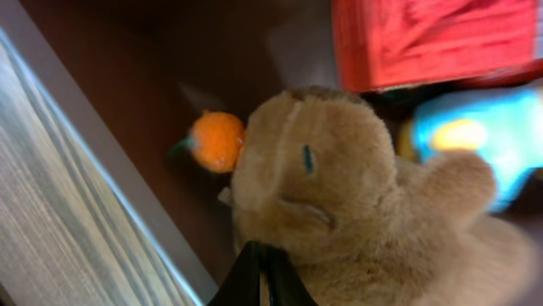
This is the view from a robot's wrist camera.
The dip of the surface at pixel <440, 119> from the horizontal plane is 62 degrees.
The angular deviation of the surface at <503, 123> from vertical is 69 degrees.
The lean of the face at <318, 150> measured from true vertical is 60 degrees.
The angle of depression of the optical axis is 75 degrees.
